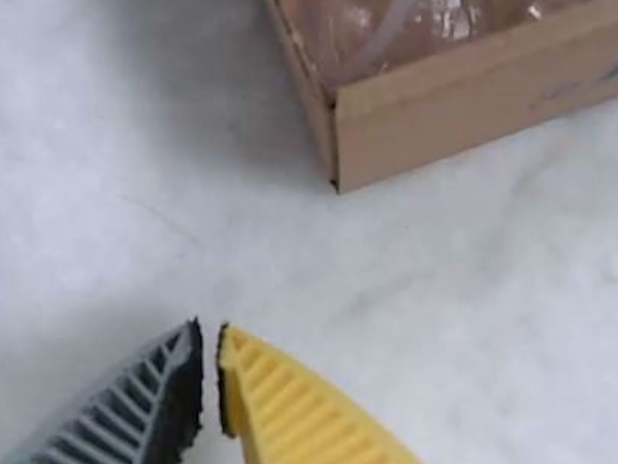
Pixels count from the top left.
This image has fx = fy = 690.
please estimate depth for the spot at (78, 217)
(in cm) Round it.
Roughly 18 centimetres from the viewpoint.

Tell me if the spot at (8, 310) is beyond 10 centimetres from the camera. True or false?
True

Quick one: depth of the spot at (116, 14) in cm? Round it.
Maybe 20 centimetres.

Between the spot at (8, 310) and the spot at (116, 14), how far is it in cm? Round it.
They're about 9 centimetres apart.

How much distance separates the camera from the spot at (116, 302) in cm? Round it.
That's 18 centimetres.

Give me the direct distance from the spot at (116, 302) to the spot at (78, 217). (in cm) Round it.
Roughly 3 centimetres.

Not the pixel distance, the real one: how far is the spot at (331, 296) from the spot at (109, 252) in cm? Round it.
It's about 6 centimetres.

